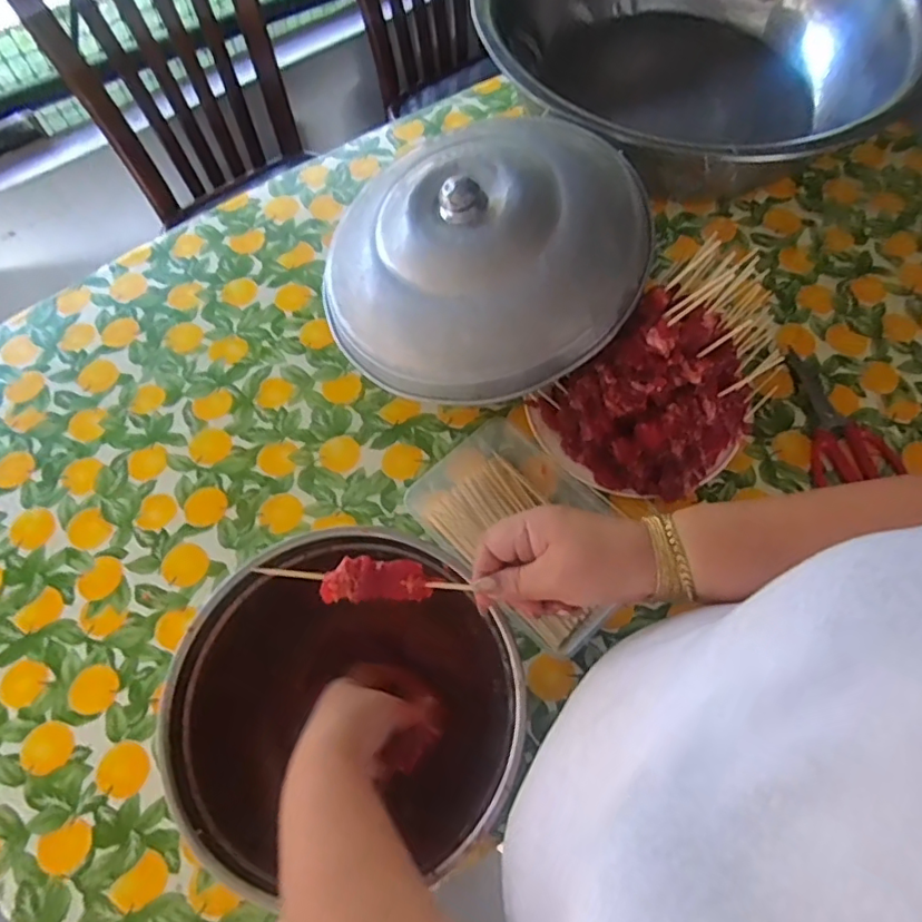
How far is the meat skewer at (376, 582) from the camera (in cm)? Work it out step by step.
Opposite edges: (253, 571), (473, 591)
Real size ≈ 15.6 cm
Size in pixels = √((473 - 253)² + (591 - 571)²) = 221 px
Focal length ≈ 620 px
Depth = focal length × real size / size in pixels = 620 × 15.6 / 221 = 43.8 cm
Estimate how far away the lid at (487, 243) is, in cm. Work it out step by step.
Opposite edges: (326, 260), (651, 260)
Real size ≈ 34.7 cm
Size in pixels = 651 - 326 = 325 px
Depth = focal length × real size / size in pixels = 620 × 34.7 / 325 = 66.2 cm
